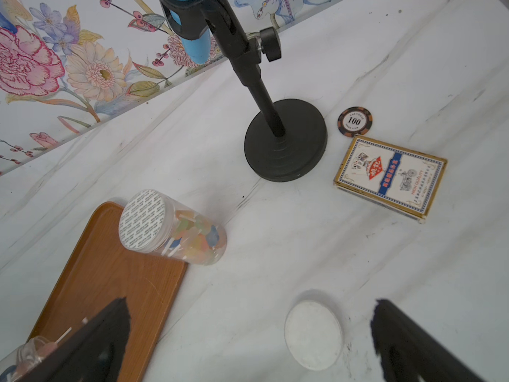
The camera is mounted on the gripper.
- Along the approach vector, what's the offset from the TCP to the wooden tray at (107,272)? [mm] Tell me briefly.
- About 210mm along the axis.
- In this image, is the round pale lid at (144,212) less than 300mm from the tips of the fingers?
- yes
- The wooden tray is on the left or the right of the end effector? Answer in a sentence.
- It's left for the wooden tray.
